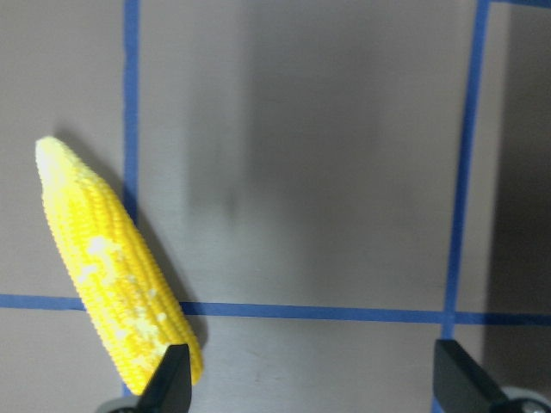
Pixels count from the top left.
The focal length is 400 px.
What is the distance between the point at (388, 42) and the corn near (112, 284), measured point to point in cm? (Use "absent" if it's out of view.)
approx. 24.6 cm

